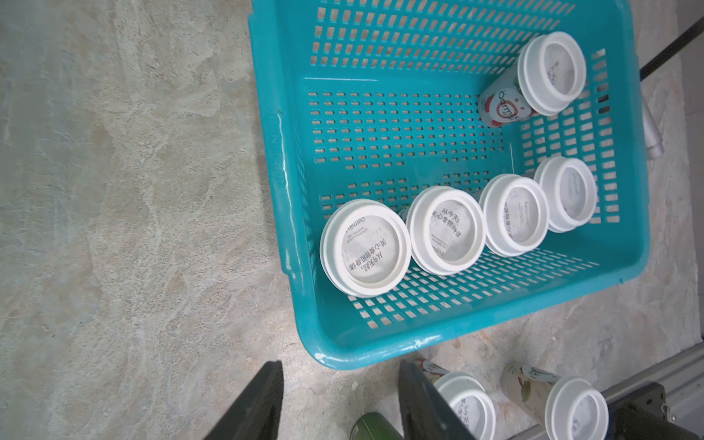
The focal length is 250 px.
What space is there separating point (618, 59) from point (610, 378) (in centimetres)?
42.6

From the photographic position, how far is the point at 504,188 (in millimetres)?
218

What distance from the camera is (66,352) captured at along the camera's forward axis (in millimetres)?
191

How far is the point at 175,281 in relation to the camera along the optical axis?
21.3 cm

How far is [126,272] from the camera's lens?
8.00 inches

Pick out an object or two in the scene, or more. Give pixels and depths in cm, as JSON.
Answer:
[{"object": "teal basket", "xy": [281, 160], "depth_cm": 13.9}]

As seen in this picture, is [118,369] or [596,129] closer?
[118,369]

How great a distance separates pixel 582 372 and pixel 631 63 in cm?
37.8

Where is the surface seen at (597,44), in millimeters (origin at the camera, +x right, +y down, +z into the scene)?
(250, -171, 242)

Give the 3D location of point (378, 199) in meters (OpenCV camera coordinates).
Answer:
(0.039, -0.031, 0.271)

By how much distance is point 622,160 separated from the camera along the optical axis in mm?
241

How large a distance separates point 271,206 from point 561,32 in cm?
32.1

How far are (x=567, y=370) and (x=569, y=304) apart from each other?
0.090m

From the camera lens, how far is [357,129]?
0.263 m

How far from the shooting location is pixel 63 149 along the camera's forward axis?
0.630 feet

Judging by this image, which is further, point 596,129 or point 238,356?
point 596,129

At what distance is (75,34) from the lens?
0.195 m
